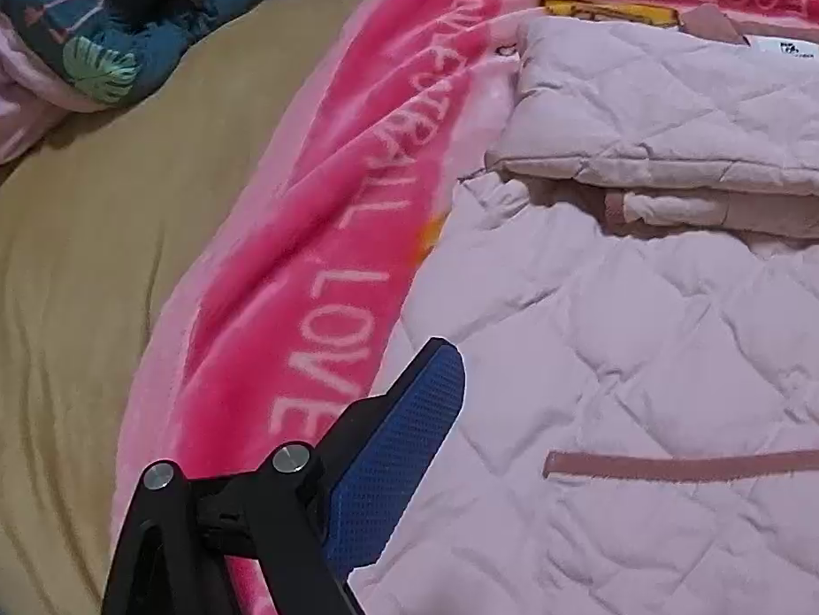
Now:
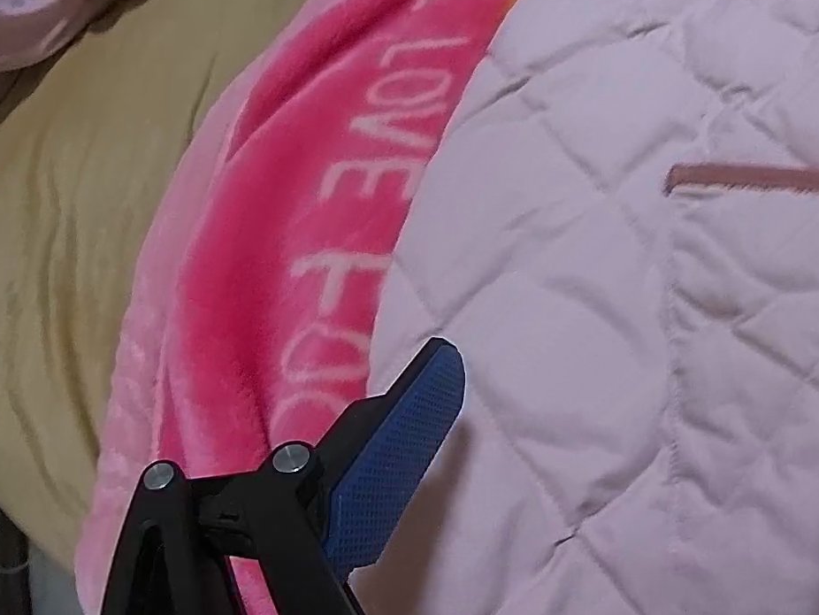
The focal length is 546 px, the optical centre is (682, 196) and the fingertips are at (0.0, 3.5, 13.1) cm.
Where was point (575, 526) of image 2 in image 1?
out of view
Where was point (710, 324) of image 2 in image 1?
[573, 586]
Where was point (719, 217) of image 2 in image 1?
[582, 505]
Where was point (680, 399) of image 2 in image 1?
out of view
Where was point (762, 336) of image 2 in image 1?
[609, 601]
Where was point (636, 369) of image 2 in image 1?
out of view
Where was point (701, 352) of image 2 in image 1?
[565, 607]
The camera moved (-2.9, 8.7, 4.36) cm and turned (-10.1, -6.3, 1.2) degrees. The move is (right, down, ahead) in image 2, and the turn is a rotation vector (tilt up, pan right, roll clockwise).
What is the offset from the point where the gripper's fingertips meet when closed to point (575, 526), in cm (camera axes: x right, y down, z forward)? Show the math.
Same point in image 1: out of view, so can't triangulate
Depth ≈ 11.7 cm
Right of the camera ≈ -2.7 cm
Down from the camera ≈ 8.3 cm
From the fingertips = (right, down, depth) − fingertips = (-2.7, 8.3, 11.7) − (0.0, 3.5, 13.1) = (-2.7, 4.8, -1.4) cm
Between the fingers? no
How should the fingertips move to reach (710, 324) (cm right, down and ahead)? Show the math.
Same point in image 1: (573, 586)
Lens distortion: too large to triangulate
Depth ≈ 15.9 cm
Right of the camera = (x − centre x) × depth ÷ focal length = (710 − 682) × 15.9 ÷ 546 = 0.8 cm
Down from the camera = (y − centre y) × depth ÷ focal length = (324 − 196) × 15.9 ÷ 546 = 3.7 cm
From the fingertips = (right, down, depth) − fingertips = (0.8, 3.7, 15.9) − (0.0, 3.5, 13.1) = (0.8, 0.2, 2.8) cm
Between the fingers? no
